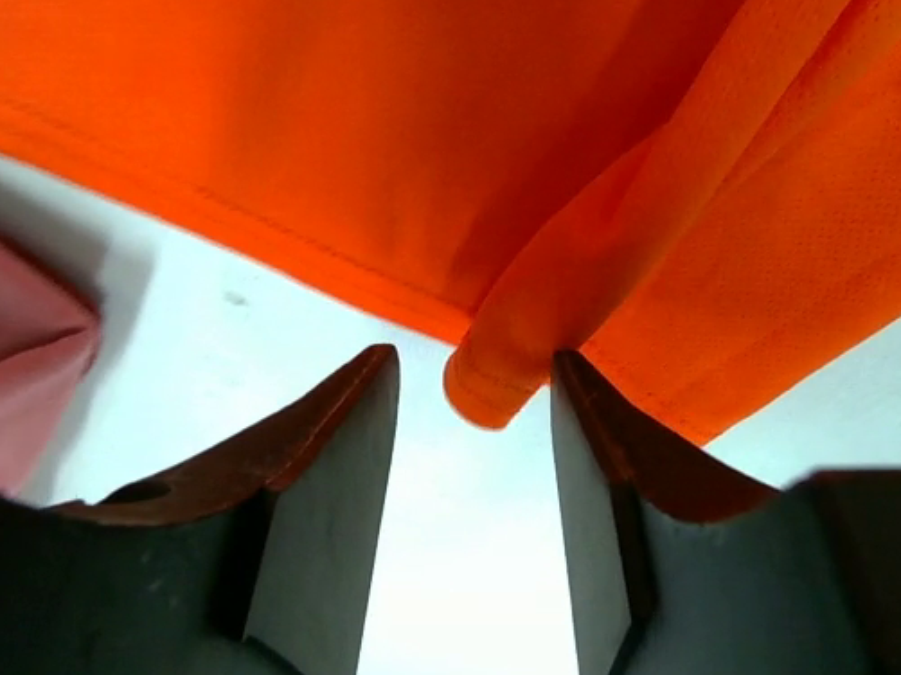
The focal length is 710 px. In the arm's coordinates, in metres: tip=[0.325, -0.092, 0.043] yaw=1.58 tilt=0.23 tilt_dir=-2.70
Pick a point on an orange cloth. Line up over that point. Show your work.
Orange cloth: at (673, 105)
Going straight down, the gripper lands at: (476, 344)
Gap right in the image ≈ 0.036 m
Gap up in the image ≈ 0.049 m
Image right, in the arm's axes = (cos(yaw), sin(yaw)) = (cos(1.58), sin(1.58)) = (-0.009, 1.000)
Image up, in the arm's axes = (-sin(yaw), cos(yaw)) = (-1.000, -0.009)
Move = gap right × image right + gap up × image up = 0.036 × (-0.009, 1.000) + 0.049 × (-1.000, -0.009) = (-0.049, 0.036) m
New position = tip + move = (0.325, -0.092) + (-0.049, 0.036) = (0.276, -0.056) m
Length of the move = √((-0.049)² + 0.036²) = 0.061 m
Lined up already (within 0.02 m)? 0.061 ≥ 0.02, so no
